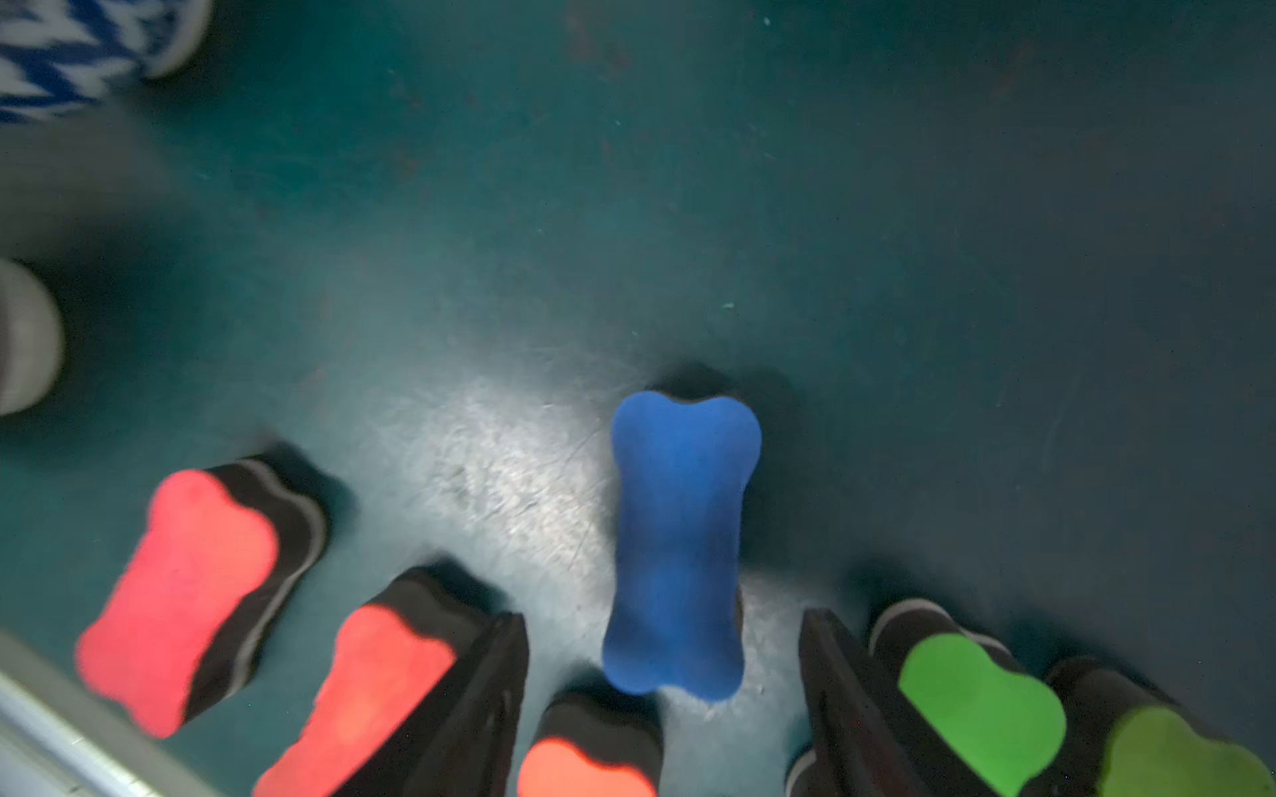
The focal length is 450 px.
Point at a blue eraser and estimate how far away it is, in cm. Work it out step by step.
Position in the image: (688, 449)
Endpoints: (617, 542), (738, 550)
Size in pixels = sqrt((738 - 617)**2 + (550 - 542)**2) = 121 px
Physical size ~ 3.0 cm
Depth = focal length * physical size / size in pixels = 450 * 3.0 / 121 = 11.2 cm
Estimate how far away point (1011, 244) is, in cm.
12.0
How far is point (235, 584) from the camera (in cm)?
12.6
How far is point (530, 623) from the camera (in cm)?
13.8
